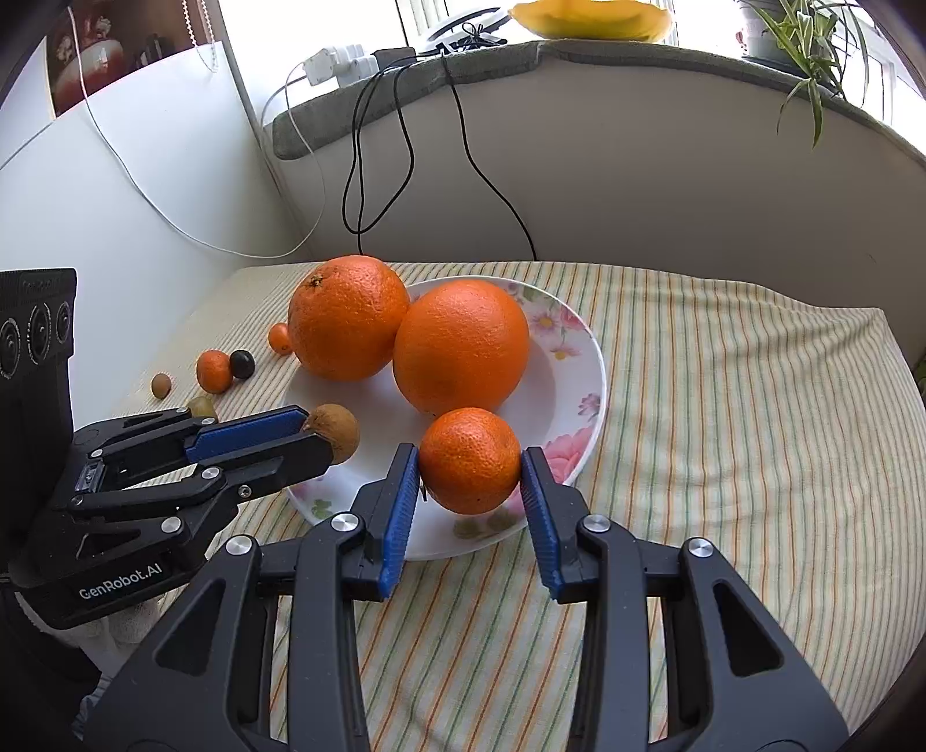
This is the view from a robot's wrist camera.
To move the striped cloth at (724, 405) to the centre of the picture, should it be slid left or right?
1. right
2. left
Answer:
2
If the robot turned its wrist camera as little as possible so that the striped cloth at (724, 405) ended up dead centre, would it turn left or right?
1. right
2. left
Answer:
1
